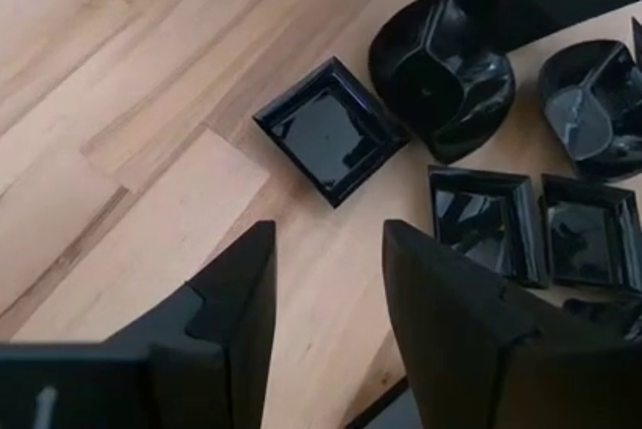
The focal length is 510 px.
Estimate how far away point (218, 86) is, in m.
0.27
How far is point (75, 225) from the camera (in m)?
0.23
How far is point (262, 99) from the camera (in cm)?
27.7
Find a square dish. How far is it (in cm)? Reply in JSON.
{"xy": [331, 131], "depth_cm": 27.1}
